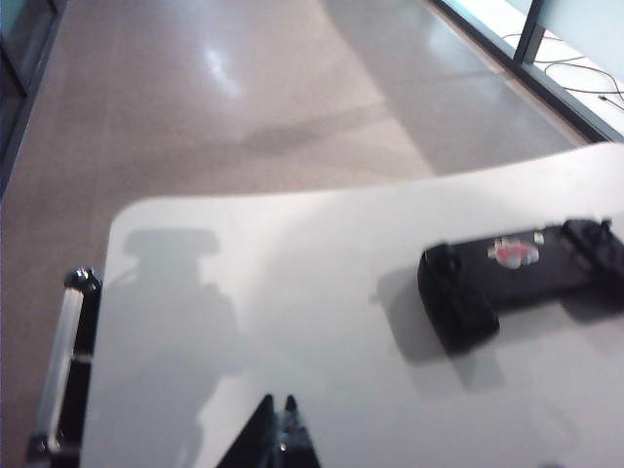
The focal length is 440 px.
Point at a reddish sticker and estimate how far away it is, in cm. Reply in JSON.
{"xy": [512, 253], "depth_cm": 45.5}
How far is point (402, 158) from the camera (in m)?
1.759
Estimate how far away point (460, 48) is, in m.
2.470
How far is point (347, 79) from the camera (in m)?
2.202
